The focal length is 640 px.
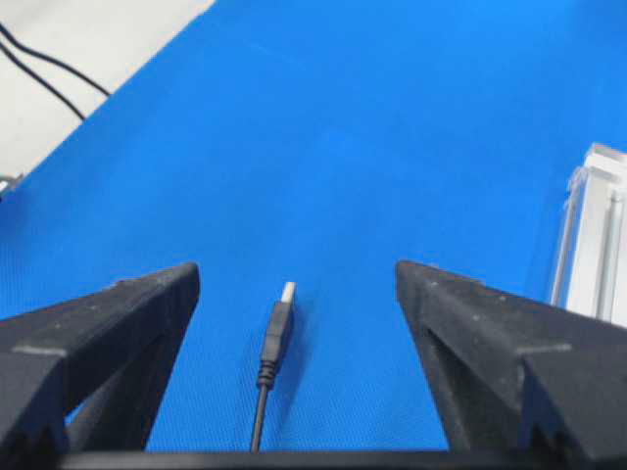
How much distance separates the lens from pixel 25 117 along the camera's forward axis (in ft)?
1.121

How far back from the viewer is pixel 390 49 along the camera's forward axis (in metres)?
0.395

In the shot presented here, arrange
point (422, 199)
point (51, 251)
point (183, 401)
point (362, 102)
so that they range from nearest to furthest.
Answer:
point (183, 401) < point (51, 251) < point (422, 199) < point (362, 102)

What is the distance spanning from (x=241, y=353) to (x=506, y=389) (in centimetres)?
17.7

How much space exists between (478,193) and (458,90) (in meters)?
0.083

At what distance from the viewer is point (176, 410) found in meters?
0.240

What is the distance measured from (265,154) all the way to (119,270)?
9.8cm

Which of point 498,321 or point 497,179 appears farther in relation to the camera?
point 497,179

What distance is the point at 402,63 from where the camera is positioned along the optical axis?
1.271ft

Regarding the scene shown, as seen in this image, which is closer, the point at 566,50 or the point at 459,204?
the point at 459,204

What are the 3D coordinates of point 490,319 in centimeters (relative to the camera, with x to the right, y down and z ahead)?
(2.8, 1.2, 10.0)

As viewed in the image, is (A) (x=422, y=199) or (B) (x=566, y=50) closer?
(A) (x=422, y=199)

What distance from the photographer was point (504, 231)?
309 mm

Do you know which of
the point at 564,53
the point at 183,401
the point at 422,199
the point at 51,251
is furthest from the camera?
the point at 564,53

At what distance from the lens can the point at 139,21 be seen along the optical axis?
16.00 inches

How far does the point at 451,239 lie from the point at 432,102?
0.335 feet

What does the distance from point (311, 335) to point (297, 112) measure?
140 mm

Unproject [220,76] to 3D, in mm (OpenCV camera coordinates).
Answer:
(-50, -95, 362)

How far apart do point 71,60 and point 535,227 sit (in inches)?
10.94

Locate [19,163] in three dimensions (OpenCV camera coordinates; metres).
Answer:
(-0.145, -0.041, 0.319)

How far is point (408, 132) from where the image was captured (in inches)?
13.72

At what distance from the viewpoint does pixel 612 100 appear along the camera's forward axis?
1.266ft

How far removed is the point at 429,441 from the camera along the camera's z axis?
0.243 m
